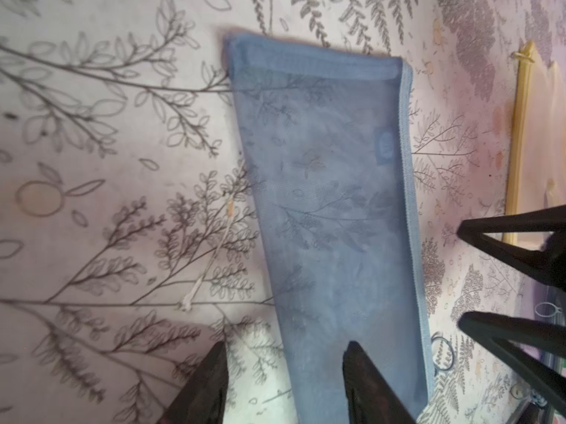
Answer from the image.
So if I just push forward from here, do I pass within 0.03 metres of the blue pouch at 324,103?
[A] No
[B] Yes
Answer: [A]
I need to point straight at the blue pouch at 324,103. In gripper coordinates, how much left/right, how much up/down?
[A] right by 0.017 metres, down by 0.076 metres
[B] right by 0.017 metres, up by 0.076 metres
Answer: [B]
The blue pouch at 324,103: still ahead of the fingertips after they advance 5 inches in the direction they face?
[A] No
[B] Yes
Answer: [A]
